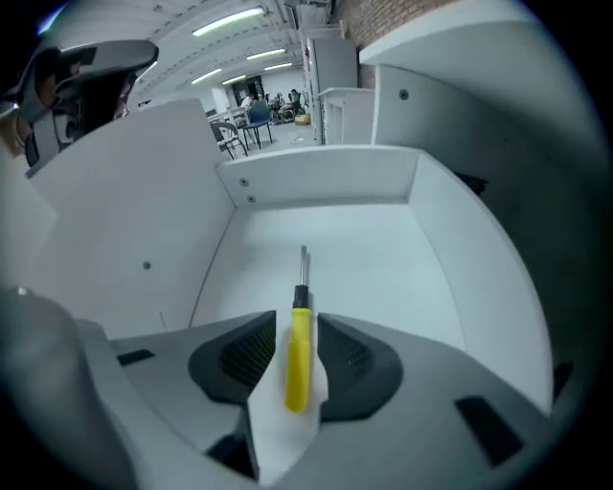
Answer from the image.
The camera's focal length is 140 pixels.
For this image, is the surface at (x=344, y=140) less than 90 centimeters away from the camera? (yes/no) Yes.
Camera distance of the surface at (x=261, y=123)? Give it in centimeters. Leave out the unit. 193.3
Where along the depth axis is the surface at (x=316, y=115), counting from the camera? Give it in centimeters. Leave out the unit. 160.2
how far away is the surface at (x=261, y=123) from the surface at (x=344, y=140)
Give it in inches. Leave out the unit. 84.5
